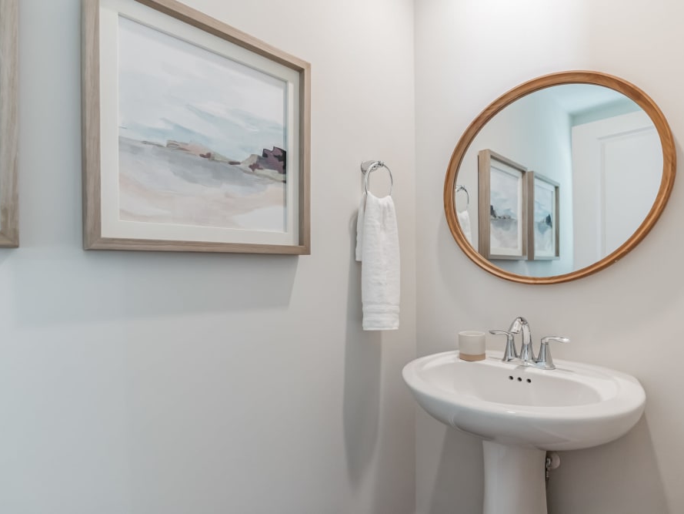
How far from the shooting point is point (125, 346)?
93 cm

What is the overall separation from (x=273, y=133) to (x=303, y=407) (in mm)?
813

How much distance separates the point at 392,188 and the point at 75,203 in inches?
41.8

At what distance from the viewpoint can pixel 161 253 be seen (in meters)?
0.99

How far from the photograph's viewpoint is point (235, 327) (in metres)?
1.13

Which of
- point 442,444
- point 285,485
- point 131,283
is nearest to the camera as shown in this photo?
point 131,283

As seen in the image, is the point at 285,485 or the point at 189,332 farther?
the point at 285,485

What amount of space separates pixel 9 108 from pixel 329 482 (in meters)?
1.29

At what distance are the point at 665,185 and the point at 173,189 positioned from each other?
129 cm

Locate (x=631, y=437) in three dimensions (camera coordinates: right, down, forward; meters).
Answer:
(0.83, 0.52, 1.24)

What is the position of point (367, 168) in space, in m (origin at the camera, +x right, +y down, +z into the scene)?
(0.09, -0.31, 1.49)

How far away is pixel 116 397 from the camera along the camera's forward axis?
0.92 metres

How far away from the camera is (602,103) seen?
51.5 inches

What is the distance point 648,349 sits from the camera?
3.99 feet

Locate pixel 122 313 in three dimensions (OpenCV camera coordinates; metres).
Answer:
(-0.48, 0.12, 0.93)

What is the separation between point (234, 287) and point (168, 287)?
175mm

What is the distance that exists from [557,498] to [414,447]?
524mm

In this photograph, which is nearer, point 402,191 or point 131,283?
point 131,283

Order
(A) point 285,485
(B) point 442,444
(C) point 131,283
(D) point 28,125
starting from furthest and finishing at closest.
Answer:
(B) point 442,444
(A) point 285,485
(C) point 131,283
(D) point 28,125

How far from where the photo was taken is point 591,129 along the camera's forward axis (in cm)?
134

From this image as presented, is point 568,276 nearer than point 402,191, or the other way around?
point 568,276

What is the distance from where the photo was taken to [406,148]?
169cm

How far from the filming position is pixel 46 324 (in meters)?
0.83
